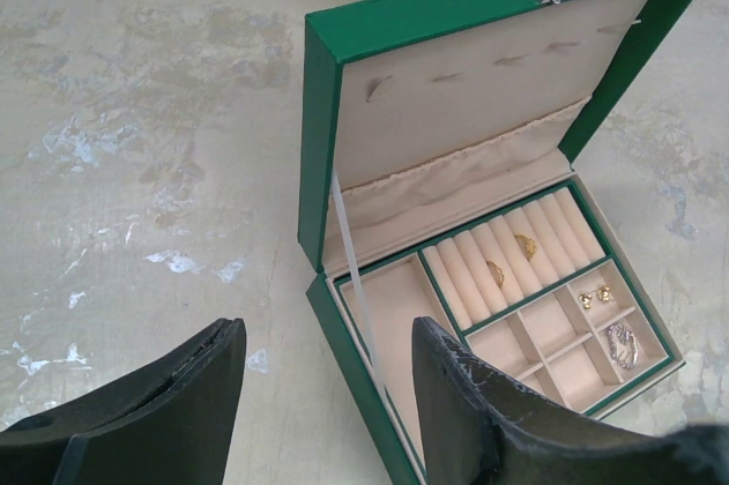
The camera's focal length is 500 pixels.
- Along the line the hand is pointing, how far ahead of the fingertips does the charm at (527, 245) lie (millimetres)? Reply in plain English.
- The charm at (527, 245) is 164 millimetres ahead.
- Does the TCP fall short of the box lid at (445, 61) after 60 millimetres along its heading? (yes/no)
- yes
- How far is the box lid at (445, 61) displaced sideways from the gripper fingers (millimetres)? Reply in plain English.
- 53 millimetres to the right to line up with the box lid at (445, 61).
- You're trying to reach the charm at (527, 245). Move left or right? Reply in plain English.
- Right!
